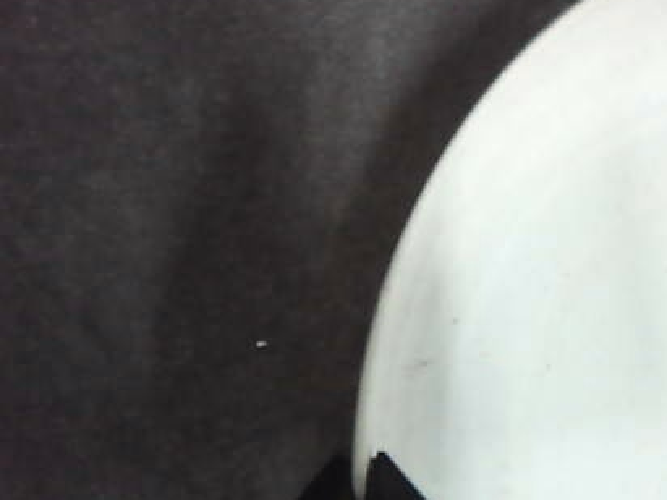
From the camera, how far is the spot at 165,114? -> 14.3cm.
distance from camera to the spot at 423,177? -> 15.2cm.
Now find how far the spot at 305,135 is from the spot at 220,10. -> 2.9cm.
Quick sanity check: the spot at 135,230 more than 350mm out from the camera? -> No.
